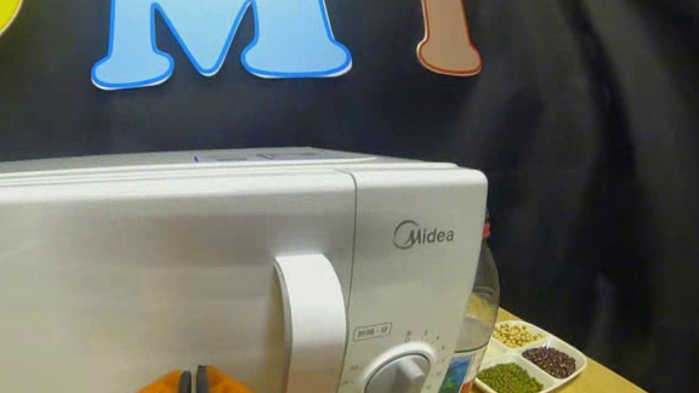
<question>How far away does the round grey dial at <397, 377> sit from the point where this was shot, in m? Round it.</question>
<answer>approx. 0.17 metres</answer>
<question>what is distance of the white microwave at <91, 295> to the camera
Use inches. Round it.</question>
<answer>approx. 4 inches</answer>
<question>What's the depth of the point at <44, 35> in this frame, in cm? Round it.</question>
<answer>approx. 38 centimetres</answer>
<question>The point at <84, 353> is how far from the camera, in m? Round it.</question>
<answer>approx. 0.12 metres</answer>
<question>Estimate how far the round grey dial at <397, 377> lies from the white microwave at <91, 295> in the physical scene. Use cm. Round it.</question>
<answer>approx. 14 centimetres</answer>
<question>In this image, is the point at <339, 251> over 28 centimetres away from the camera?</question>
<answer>no</answer>
